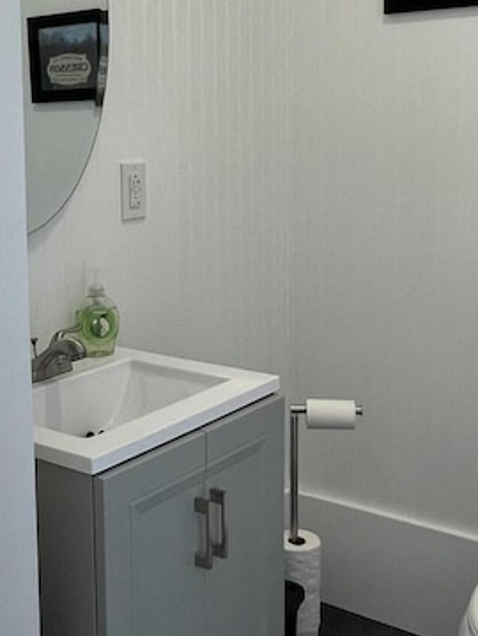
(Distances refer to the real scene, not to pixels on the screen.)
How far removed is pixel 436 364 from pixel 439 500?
13.9 inches

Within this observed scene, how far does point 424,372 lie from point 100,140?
106 centimetres

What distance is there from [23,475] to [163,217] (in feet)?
3.66

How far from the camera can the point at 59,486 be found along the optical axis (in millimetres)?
1262

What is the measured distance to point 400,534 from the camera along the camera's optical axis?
2424mm

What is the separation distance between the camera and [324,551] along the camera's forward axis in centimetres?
256

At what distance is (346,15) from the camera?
2.28 metres

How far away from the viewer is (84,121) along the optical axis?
177 cm

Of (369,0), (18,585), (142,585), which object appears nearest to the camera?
(18,585)

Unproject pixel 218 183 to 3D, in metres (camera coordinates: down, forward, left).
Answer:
(-0.34, 2.19, 0.05)

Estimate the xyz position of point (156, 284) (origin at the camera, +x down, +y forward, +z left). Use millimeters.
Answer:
(-80, 2035, 191)

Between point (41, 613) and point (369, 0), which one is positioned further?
point (369, 0)

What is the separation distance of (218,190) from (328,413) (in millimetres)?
639

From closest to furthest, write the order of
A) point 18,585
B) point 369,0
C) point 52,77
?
point 18,585, point 52,77, point 369,0

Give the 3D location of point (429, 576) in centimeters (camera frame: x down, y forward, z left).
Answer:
(66, 239, -48)

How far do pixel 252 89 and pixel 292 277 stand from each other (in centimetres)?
55

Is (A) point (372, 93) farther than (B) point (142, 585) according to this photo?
Yes

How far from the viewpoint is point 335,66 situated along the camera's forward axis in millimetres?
2324

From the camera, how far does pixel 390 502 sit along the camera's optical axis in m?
2.45

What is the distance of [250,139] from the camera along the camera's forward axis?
7.46 ft

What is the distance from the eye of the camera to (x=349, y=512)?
8.21 feet

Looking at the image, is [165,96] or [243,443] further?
[165,96]

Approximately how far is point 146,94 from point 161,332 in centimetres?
55
